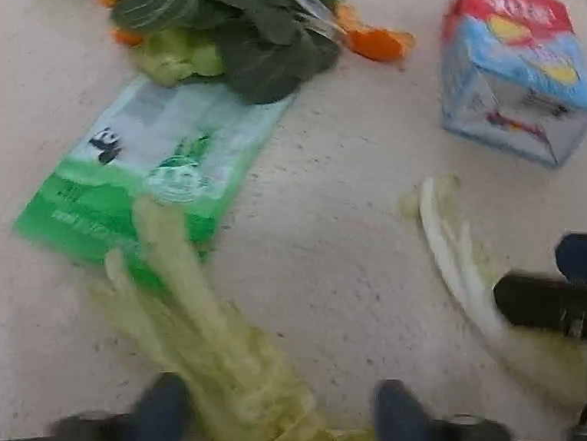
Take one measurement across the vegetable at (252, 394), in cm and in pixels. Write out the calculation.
Actual size ≈ 3.1 cm
Endpoints: (207, 433), (289, 363)
Size in pixels = √((289 − 207)² + (433 − 363)²) = 108 px
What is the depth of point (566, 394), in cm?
18.0
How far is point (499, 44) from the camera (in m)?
0.23
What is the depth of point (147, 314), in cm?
17.2
